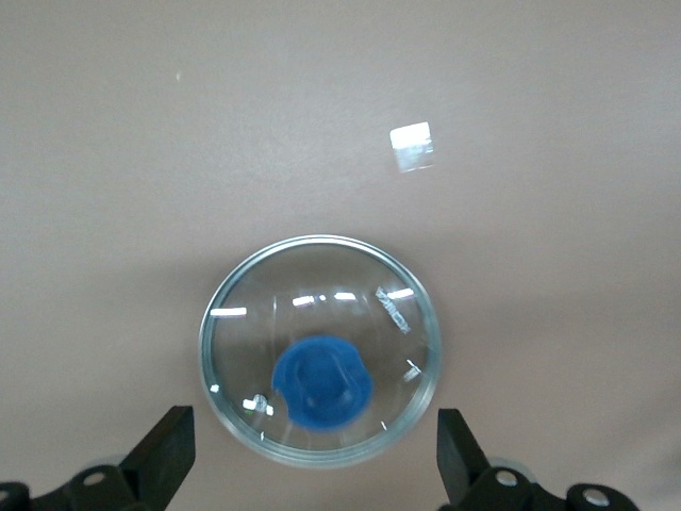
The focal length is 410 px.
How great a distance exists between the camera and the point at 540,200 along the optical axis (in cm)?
29.7

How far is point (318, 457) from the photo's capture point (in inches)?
12.14

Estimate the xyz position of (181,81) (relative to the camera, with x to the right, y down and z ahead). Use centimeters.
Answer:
(-10.7, -11.8, 27.0)

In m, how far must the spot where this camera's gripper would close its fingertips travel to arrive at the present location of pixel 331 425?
0.093

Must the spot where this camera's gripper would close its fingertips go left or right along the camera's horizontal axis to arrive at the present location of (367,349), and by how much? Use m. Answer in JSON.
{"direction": "right", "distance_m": 0.028}

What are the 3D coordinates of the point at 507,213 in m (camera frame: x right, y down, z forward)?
(0.118, -0.034, 0.297)

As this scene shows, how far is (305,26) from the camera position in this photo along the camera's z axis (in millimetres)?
271

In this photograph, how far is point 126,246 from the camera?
28.1 cm

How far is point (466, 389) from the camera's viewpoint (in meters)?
0.313

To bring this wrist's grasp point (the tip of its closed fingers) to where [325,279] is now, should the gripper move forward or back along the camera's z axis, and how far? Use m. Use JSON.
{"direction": "forward", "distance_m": 0.128}

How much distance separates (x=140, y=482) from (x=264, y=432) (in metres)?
0.203

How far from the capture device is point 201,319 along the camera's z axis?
29.2cm

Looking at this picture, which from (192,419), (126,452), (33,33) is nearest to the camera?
(192,419)

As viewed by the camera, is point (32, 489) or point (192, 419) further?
point (32, 489)

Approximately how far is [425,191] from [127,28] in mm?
223

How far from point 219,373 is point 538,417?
0.247m

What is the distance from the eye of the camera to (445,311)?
30.4 cm

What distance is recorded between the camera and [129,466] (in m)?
0.114

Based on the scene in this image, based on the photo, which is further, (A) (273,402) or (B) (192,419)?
(A) (273,402)

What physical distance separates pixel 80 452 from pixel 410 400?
0.245m

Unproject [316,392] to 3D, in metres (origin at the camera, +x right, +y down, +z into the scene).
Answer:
(-0.016, 0.079, 0.246)

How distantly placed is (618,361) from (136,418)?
0.368 metres

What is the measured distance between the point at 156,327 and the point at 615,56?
37.5cm

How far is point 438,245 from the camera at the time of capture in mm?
297

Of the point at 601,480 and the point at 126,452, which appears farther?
the point at 601,480

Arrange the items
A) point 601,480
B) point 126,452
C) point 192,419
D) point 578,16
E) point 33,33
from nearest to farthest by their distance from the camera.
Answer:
point 192,419, point 33,33, point 578,16, point 126,452, point 601,480

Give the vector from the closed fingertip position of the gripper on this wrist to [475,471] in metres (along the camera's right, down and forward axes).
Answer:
(0.047, -0.004, -0.051)
